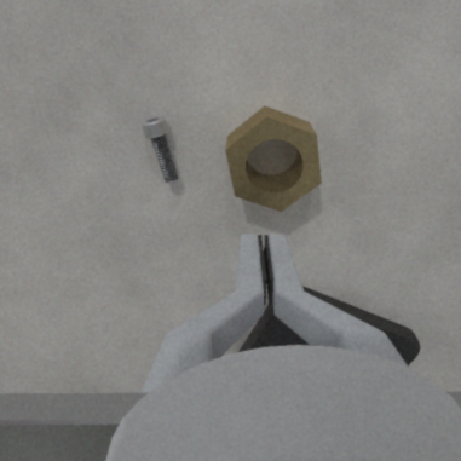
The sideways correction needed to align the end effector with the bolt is 3.7 centimeters to the left.
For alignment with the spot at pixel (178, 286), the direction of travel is left.
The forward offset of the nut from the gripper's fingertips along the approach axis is 2.1 centimeters.
